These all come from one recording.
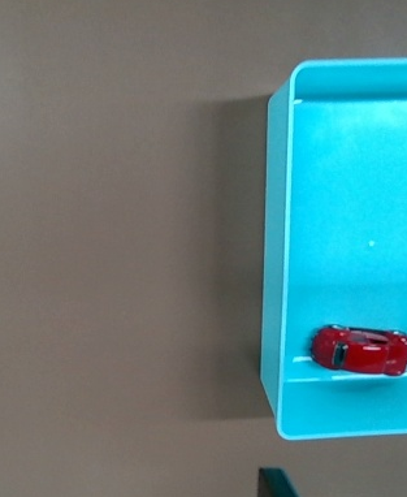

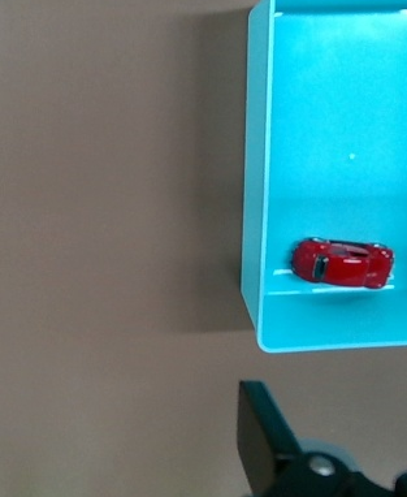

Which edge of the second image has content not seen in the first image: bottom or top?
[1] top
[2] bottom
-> 2
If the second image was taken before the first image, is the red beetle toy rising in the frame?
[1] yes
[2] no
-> 2
